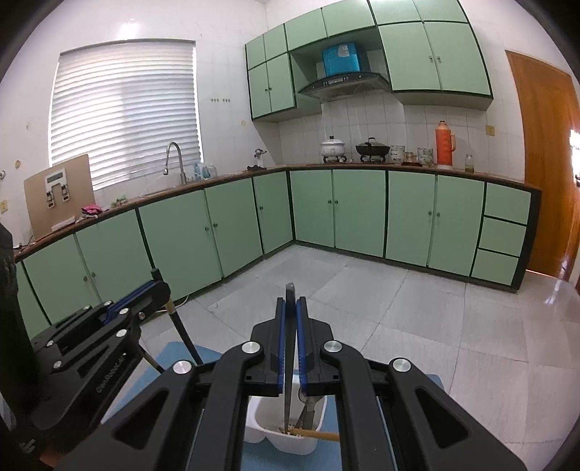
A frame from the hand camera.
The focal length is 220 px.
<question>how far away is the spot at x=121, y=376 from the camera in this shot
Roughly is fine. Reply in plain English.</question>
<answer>It's about 7 centimeters away.</answer>
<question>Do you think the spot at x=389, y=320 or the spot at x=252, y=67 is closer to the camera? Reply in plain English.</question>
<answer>The spot at x=389, y=320 is closer.</answer>
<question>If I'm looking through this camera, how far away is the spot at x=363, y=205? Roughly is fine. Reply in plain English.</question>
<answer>It's 165 centimeters away.</answer>
